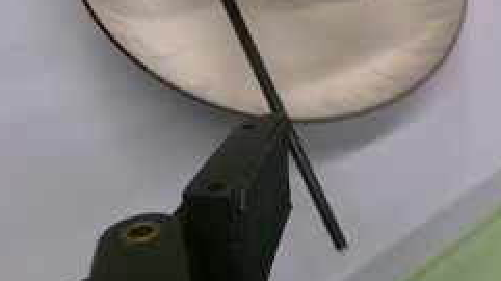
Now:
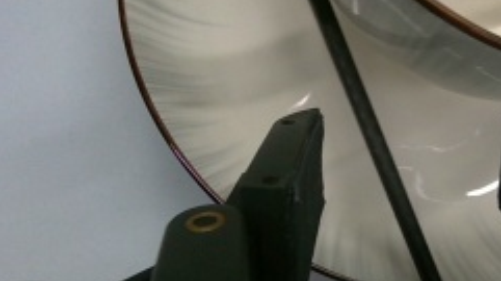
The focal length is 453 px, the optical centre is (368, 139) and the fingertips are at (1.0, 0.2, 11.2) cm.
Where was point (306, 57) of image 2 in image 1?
out of view
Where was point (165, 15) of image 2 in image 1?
out of view
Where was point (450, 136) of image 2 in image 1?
[309, 41]
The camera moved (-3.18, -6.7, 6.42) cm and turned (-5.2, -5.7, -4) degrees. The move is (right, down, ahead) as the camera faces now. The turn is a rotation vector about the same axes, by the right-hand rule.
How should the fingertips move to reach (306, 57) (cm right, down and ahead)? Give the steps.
In image 1: out of view, so can't triangulate
Depth ≈ 15.0 cm
Right of the camera = (x − centre x) × depth / focal length = (306 − 368) × 15.0 / 453 = -2.1 cm
Down from the camera = (y − centre y) × depth / focal length = (57 − 139) × 15.0 / 453 = -2.7 cm
Offset = (right, down, depth) − fingertips = (-2.1, -2.7, 15.0) − (1.0, 0.2, 11.2) = (-3.1, -2.9, 3.8) cm
Between the fingers? no
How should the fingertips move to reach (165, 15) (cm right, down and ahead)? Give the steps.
In image 1: out of view, so can't triangulate
Depth ≈ 12.7 cm
Right of the camera = (x − centre x) × depth / focal length = (165 − 368) × 12.7 / 453 = -5.7 cm
Down from the camera = (y − centre y) × depth / focal length = (15 − 139) × 12.7 / 453 = -3.5 cm
Offset = (right, down, depth) − fingertips = (-5.7, -3.5, 12.7) − (1.0, 0.2, 11.2) = (-6.7, -3.7, 1.5) cm
Between the fingers? no
